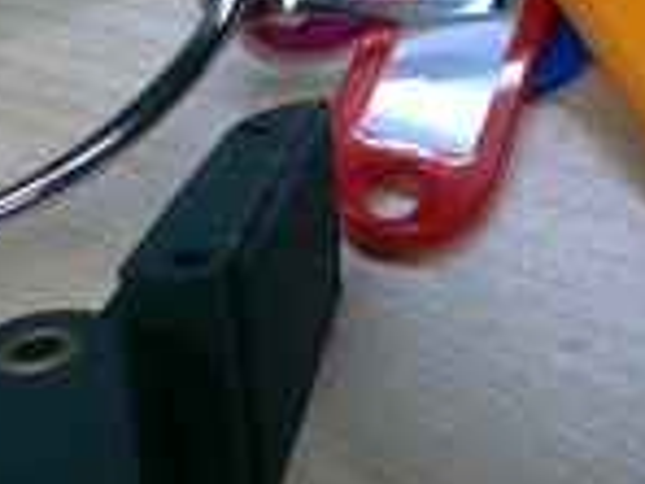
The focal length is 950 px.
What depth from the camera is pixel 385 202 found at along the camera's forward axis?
0.372 ft

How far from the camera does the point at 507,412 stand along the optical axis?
104mm

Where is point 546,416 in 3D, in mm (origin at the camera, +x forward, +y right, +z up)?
(103, 25, -19)

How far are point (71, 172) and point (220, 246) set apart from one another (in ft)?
0.149

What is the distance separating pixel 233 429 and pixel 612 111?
2.63 inches

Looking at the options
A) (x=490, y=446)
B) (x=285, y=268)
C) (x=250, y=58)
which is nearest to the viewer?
(x=285, y=268)

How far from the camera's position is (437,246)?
112mm

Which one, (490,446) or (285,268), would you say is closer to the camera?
(285,268)

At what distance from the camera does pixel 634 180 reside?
0.111 metres

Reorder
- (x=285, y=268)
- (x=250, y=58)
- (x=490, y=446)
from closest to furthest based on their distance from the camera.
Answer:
(x=285, y=268) < (x=490, y=446) < (x=250, y=58)

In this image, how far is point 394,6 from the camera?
115 millimetres

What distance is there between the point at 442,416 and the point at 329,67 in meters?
0.048

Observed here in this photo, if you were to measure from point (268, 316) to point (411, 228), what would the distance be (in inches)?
1.50

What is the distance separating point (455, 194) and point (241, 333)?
0.045 m

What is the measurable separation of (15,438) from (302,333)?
29mm

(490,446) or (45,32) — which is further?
(45,32)

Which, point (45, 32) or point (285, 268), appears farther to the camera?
point (45, 32)

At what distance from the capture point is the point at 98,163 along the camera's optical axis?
112mm

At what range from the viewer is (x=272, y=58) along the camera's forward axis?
12.6 centimetres

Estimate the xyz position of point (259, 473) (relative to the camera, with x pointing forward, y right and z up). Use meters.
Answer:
(0.075, -0.004, -0.017)

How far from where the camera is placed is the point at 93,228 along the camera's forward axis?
121mm

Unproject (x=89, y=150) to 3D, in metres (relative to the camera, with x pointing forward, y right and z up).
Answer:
(0.111, -0.025, 0.010)

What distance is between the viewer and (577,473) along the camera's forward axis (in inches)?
3.96
